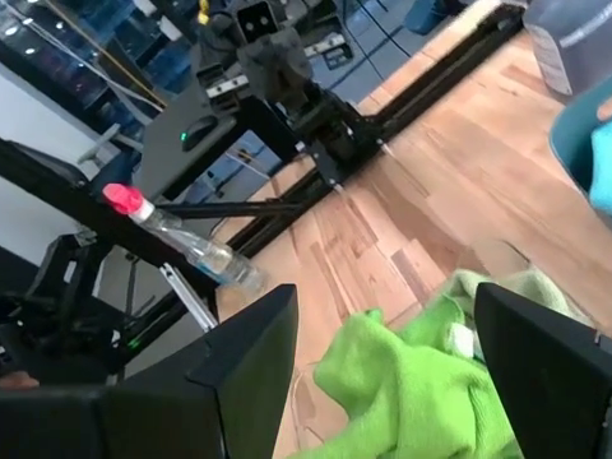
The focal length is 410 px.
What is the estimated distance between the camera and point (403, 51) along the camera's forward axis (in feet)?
8.754

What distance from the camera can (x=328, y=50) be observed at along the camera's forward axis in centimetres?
49.6

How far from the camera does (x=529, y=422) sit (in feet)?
0.247

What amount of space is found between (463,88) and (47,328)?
0.842 m

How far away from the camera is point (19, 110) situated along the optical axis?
3.312m

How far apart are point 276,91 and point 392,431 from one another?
1.234 ft

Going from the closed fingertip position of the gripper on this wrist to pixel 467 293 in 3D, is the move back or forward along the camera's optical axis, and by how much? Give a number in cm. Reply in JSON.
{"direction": "forward", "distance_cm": 24.2}

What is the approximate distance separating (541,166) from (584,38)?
0.497ft

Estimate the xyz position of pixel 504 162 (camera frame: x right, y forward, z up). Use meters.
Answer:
(0.269, 0.533, 0.091)

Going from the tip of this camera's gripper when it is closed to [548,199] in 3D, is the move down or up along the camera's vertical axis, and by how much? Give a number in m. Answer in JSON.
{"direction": "up", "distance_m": 0.054}

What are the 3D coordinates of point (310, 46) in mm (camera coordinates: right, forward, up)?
(7, 495, 219)

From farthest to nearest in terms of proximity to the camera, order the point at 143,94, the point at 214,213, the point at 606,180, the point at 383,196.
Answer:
1. the point at 143,94
2. the point at 214,213
3. the point at 383,196
4. the point at 606,180

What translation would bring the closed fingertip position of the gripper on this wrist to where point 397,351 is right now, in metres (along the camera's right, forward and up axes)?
(0.042, 0.181, -0.068)

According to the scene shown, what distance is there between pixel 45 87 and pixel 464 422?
13.189 feet

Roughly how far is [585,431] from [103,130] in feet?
13.586

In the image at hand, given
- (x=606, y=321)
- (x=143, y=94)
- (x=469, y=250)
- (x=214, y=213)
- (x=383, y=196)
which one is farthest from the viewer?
(x=143, y=94)

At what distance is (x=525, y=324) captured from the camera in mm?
75

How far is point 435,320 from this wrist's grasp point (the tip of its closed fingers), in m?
0.279

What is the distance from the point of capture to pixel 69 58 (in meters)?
3.411

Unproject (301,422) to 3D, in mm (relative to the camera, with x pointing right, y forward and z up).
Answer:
(-4, 511, -238)

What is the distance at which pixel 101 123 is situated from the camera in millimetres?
3706

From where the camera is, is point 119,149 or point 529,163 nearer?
point 529,163

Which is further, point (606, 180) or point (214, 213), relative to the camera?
point (214, 213)

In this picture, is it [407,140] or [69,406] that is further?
[407,140]

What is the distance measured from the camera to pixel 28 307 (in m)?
0.776

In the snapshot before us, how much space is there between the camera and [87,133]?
3.631 metres

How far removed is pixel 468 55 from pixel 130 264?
337.2 centimetres
